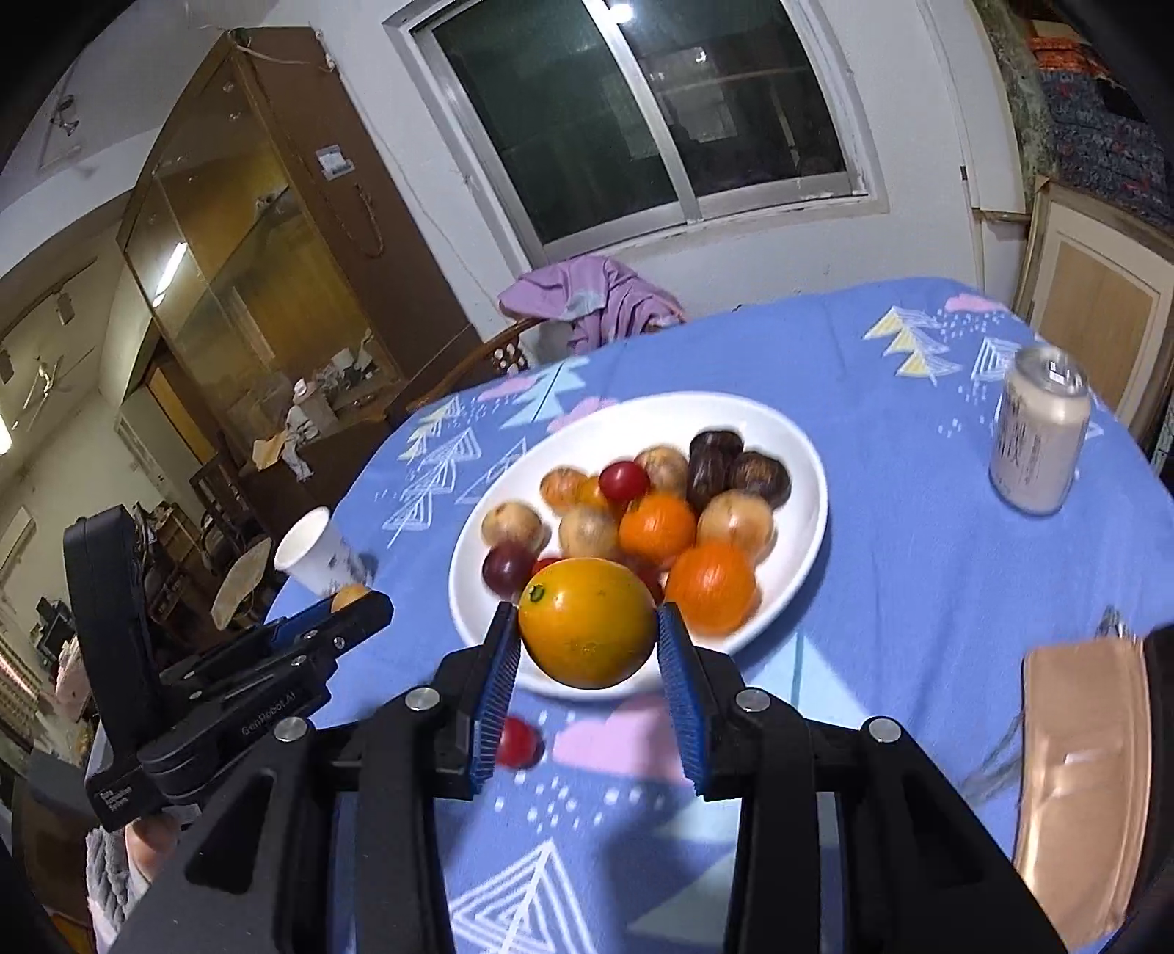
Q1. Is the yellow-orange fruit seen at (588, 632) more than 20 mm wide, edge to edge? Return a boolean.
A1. True

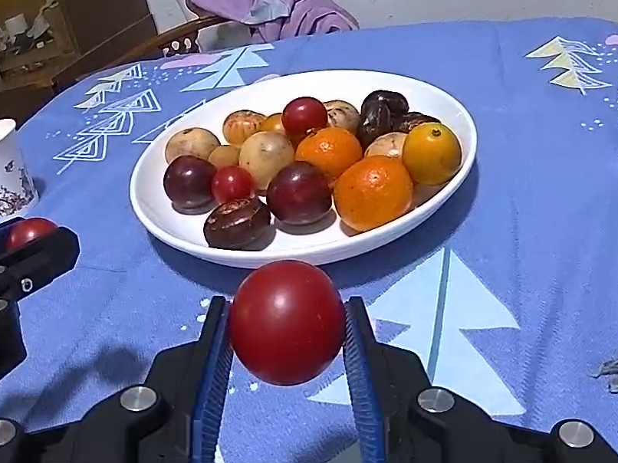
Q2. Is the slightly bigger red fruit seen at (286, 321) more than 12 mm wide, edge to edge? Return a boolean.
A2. True

